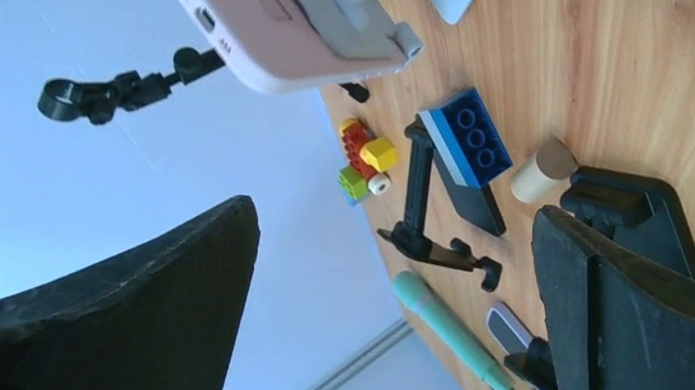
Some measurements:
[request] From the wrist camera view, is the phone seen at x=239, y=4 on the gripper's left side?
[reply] Yes.
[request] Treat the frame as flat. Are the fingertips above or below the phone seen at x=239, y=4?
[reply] The fingertips appear below the phone seen at x=239, y=4 in the frame.
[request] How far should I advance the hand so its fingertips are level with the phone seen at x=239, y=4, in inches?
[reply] That'd be 4.2 in.
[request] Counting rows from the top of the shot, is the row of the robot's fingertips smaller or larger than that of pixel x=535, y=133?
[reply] The row number is larger for the robot's fingertips.
